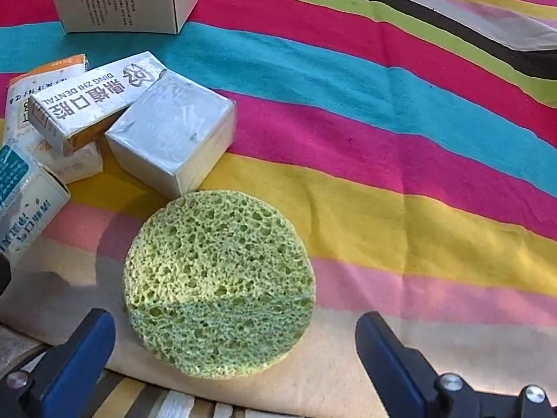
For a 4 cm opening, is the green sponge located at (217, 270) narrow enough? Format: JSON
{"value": false}
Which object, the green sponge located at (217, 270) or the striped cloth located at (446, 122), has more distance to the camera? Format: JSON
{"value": "striped cloth"}
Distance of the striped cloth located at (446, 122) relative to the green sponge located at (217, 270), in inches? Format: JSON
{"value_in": 7.4}
